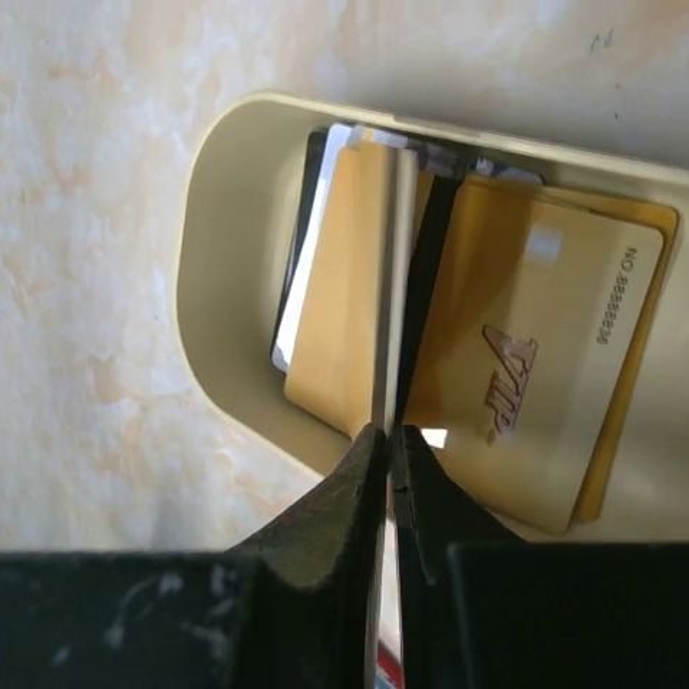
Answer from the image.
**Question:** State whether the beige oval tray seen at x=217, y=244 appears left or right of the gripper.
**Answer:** Left

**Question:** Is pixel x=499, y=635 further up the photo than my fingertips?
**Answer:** No

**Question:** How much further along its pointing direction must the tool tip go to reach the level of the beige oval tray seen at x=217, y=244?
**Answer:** Approx. 0.086 m

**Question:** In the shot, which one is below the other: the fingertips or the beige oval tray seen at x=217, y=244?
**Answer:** The fingertips

